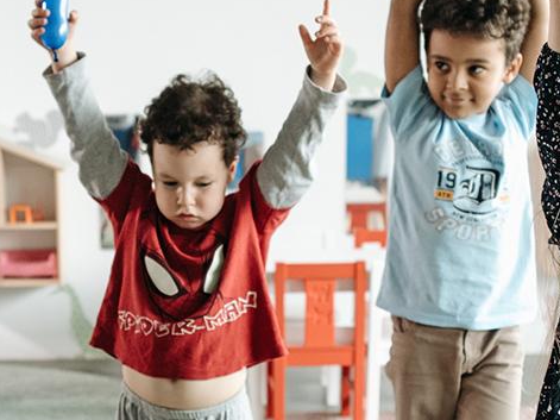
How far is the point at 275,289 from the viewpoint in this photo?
2738 millimetres

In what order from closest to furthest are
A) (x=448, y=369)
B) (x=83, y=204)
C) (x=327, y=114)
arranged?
1. (x=327, y=114)
2. (x=448, y=369)
3. (x=83, y=204)

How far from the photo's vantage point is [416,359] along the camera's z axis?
1718 millimetres

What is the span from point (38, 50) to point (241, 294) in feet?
6.58

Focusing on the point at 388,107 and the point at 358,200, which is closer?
the point at 388,107

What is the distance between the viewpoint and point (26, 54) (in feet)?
10.7

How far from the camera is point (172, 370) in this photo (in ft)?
4.83

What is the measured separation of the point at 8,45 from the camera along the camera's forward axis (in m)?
3.23

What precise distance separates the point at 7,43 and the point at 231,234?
1.97 m

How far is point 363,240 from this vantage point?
11.1 ft

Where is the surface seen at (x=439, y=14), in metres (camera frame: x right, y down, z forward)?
(0.24, -0.30, 1.64)

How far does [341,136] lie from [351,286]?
0.48 m

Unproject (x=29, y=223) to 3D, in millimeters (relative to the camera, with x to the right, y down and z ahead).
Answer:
(-805, 42, 3276)

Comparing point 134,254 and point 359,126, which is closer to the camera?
point 134,254

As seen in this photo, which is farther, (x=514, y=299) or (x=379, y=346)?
(x=379, y=346)

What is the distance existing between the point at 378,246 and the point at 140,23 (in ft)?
3.35

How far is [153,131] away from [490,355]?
2.17 feet

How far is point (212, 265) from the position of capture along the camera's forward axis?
1495mm

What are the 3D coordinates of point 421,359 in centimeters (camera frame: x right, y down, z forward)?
(22, 24, 171)

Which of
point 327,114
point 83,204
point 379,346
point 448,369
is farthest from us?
point 83,204

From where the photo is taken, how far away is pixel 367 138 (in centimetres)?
342

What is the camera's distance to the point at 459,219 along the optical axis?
1.70 metres

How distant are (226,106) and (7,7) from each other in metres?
1.94
